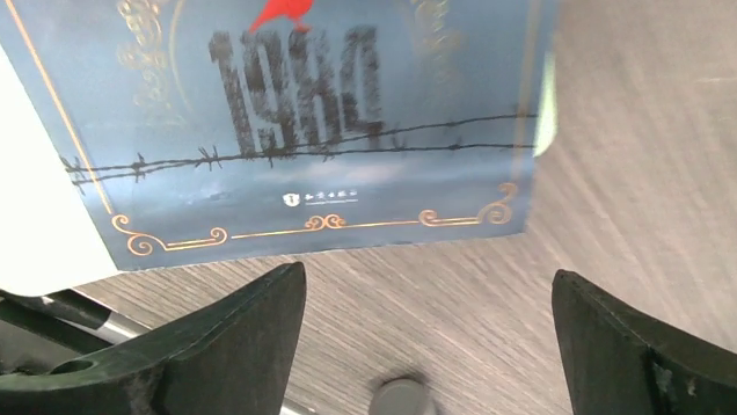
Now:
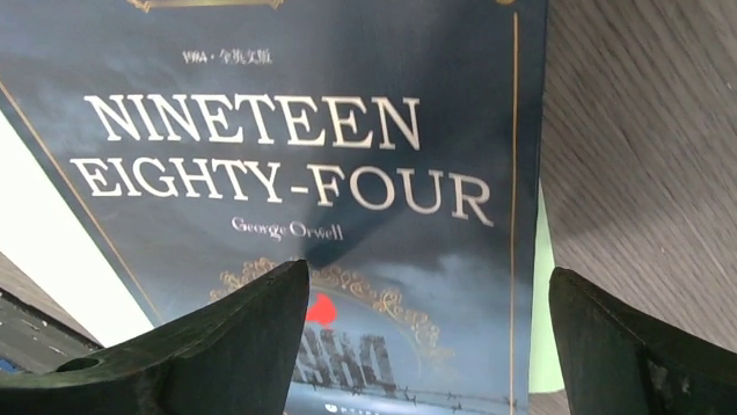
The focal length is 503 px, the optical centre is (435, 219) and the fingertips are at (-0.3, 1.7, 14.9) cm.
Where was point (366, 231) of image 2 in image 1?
out of view
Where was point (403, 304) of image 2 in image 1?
out of view
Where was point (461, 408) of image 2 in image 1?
[461, 146]
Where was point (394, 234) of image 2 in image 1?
out of view
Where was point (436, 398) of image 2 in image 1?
[431, 135]
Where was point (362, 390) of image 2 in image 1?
[337, 147]
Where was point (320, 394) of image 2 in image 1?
[278, 175]
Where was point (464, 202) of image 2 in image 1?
out of view
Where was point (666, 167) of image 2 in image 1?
out of view
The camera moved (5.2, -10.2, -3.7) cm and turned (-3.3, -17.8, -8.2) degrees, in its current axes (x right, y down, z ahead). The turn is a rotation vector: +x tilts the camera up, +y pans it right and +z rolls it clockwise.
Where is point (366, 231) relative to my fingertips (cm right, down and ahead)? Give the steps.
Match in image 1: out of view, so can't triangulate
Estimated depth ≈ 14.2 cm
Right of the camera = (x − centre x) × depth ÷ focal length = (366 − 435) × 14.2 ÷ 503 = -1.9 cm
Down from the camera = (y − centre y) × depth ÷ focal length = (231 − 219) × 14.2 ÷ 503 = 0.3 cm
Offset = (right, down, depth) − fingertips = (-1.9, 0.3, 14.2) − (-0.3, 1.7, 14.9) = (-1.6, -1.4, -0.7) cm
Between the fingers? maybe
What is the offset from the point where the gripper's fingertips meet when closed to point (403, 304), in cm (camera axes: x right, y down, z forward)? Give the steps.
Match in image 1: out of view, so can't triangulate
Estimated depth ≈ 15.9 cm
Right of the camera = (x − centre x) × depth ÷ focal length = (403 − 435) × 15.9 ÷ 503 = -1.0 cm
Down from the camera = (y − centre y) × depth ÷ focal length = (304 − 219) × 15.9 ÷ 503 = 2.7 cm
Offset = (right, down, depth) − fingertips = (-1.0, 2.7, 15.9) − (-0.3, 1.7, 14.9) = (-0.7, 1.0, 1.0) cm
Between the fingers? maybe
